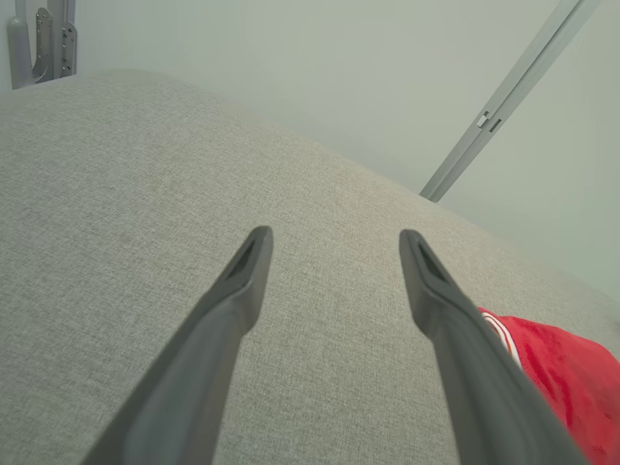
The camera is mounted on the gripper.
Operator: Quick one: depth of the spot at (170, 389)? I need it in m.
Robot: 0.059 m.
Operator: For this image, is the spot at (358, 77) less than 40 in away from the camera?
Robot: Yes.
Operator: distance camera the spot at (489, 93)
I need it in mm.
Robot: 665 mm.
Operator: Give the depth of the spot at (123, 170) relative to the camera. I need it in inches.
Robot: 10.3 in.
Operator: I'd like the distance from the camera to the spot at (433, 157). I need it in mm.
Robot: 765 mm.
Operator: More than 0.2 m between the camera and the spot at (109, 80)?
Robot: Yes.
